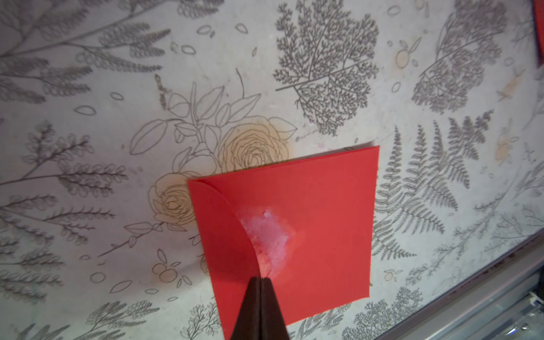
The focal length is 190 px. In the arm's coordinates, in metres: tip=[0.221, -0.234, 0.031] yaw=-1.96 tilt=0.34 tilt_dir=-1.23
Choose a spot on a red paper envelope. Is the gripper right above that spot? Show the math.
Red paper envelope: at (286, 217)
Where the gripper would land: (258, 263)
Error right in the picture ~ 0.016 m
Error up in the picture ~ 0.025 m
Picture right, in the arm's axes = (cos(yaw), sin(yaw)) = (cos(-1.96), sin(-1.96)) = (-0.379, -0.925)
Picture up, in the arm's axes = (-sin(yaw), cos(yaw)) = (0.925, -0.379)
Move = error right * picture right + error up * picture up = 0.016 * (-0.379, -0.925) + 0.025 * (0.925, -0.379) = (0.017, -0.024) m
Goal = tip + move = (0.221, -0.234) + (0.017, -0.024) = (0.238, -0.258) m
Length of the move = sqrt(0.017**2 + (-0.024)**2) = 0.029 m
Lined up (within 0.02 m)? 0.029 >= 0.02, so no
